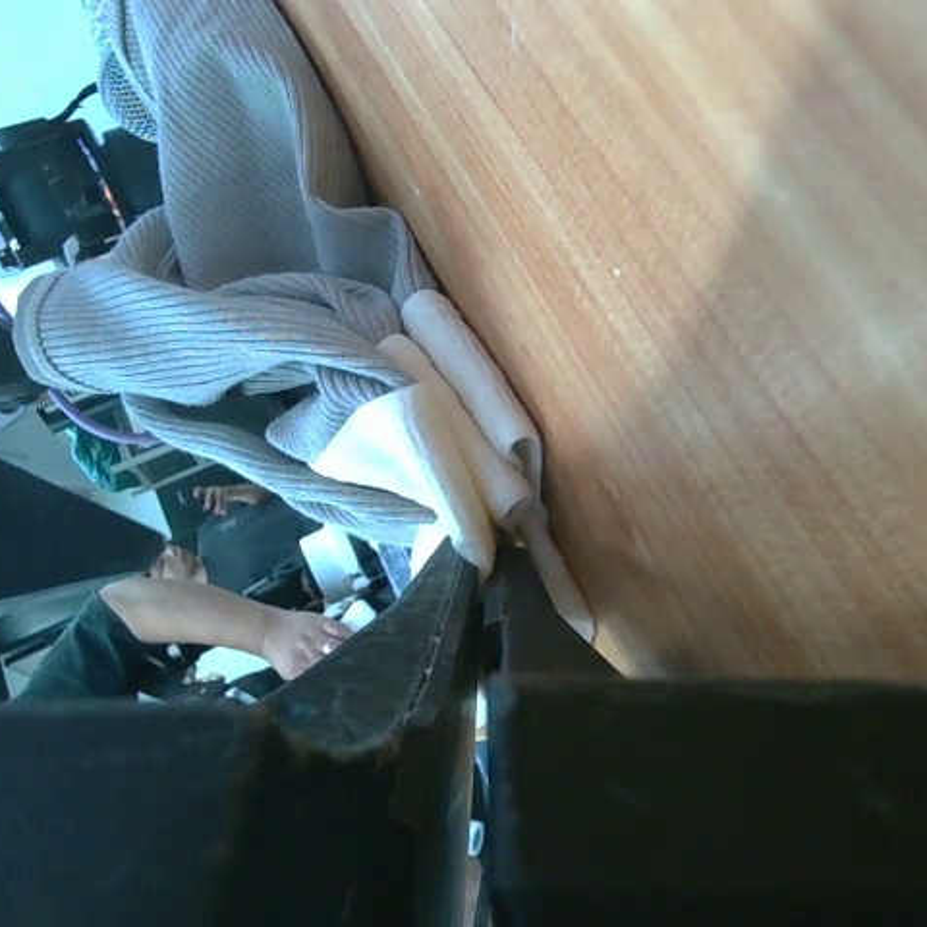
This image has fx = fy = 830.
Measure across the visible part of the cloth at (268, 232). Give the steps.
Real size ~ 7.7 cm
Edges: (213, 459), (310, 65)
Size in the image = sqrt((310 - 213)**2 + (459 - 65)**2) = 406 px
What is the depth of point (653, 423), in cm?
8.6
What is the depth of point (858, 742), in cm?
3.3
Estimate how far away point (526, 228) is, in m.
0.096
